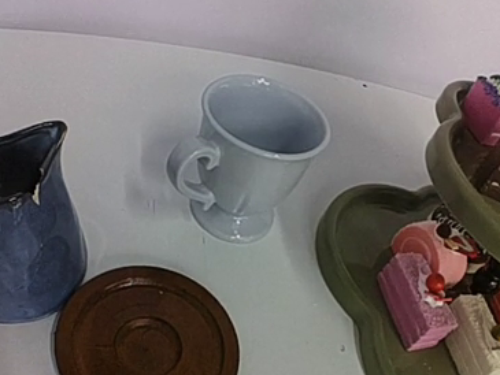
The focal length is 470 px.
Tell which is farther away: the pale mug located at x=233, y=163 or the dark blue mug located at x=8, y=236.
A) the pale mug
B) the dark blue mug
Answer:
A
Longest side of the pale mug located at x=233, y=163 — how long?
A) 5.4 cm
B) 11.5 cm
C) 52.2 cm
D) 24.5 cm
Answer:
B
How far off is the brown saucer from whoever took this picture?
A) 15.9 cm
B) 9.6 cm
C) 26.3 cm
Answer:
C
